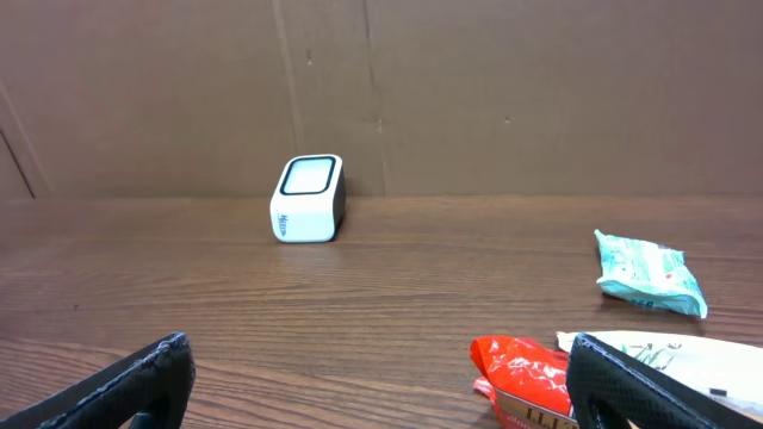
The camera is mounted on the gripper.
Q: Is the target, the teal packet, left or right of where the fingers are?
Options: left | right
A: right
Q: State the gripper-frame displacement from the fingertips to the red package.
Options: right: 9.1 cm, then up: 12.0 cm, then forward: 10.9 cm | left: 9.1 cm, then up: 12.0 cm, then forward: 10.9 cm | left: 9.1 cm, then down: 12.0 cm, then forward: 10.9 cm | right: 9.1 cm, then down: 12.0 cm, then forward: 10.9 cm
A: right: 9.1 cm, then down: 12.0 cm, then forward: 10.9 cm
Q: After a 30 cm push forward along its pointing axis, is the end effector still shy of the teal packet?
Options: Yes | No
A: No
